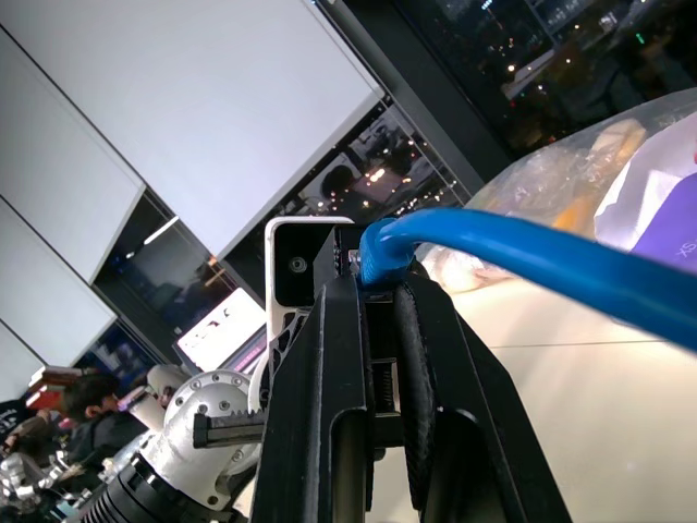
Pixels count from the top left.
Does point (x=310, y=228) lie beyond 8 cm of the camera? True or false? True
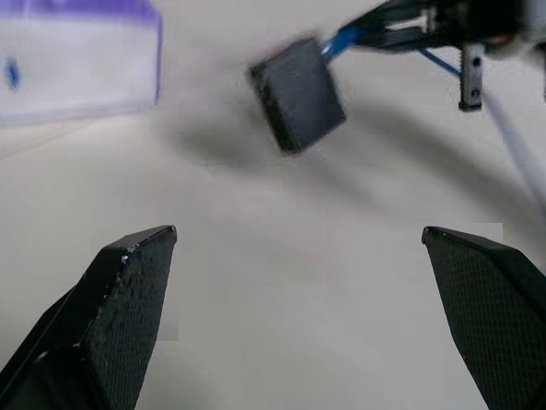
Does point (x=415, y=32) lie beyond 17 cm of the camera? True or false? True
